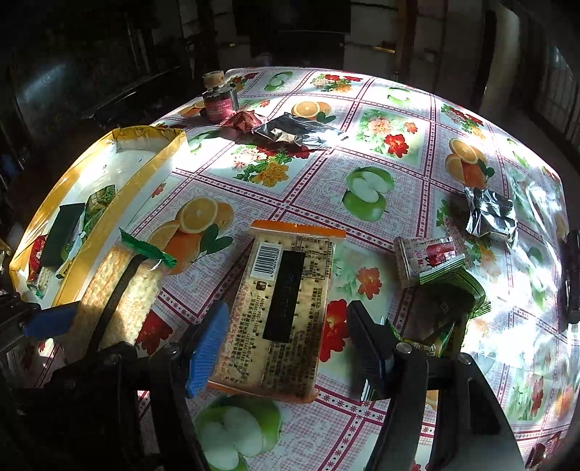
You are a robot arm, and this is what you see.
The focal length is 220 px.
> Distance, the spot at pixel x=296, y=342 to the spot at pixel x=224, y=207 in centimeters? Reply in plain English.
Best guess: 14 centimetres.
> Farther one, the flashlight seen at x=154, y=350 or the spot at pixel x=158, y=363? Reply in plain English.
This image doesn't seem to have a flashlight in it.
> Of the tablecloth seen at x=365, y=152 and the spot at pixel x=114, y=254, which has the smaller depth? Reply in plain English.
The nearer one is the spot at pixel x=114, y=254.
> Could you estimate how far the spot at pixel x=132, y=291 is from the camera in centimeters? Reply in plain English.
I'd say 9 centimetres.
